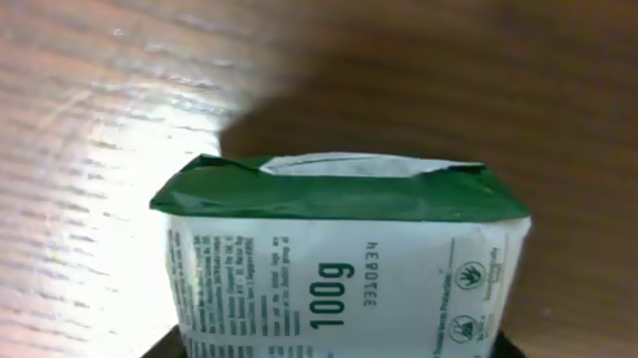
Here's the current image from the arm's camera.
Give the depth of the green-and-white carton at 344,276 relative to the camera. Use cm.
6.2
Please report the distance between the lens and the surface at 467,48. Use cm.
7.7
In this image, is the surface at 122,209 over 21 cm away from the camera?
no
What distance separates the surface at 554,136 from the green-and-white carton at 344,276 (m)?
0.052
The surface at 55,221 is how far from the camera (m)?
0.093
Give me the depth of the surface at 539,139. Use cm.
8.2
